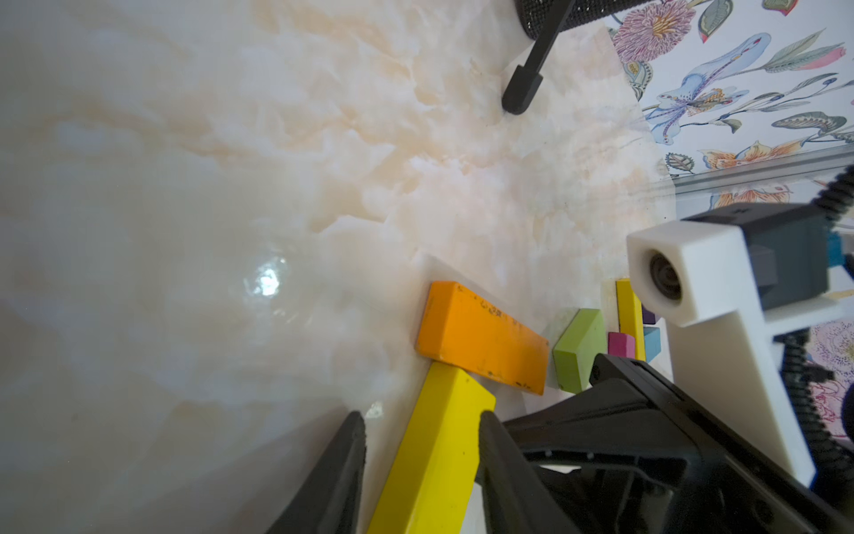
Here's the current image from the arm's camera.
- tool tip to the short yellow block at 425,495, distance please
Roughly is fine.
- About 2 cm
- Is the gripper to the left of the magenta block at 621,341 in the image? (Y/N)
- Y
- Along the direction of approach, how far does the orange block at 469,336 lie ahead of the tips? Roughly is fine.
- About 3 cm
- Give the depth of the magenta block at 621,341 relative to the camera. Roughly is fine.
- About 28 cm
- Could you work out how far sideways the hand has to go to line up with the orange block at 469,336? Roughly is fine.
- 2 cm right
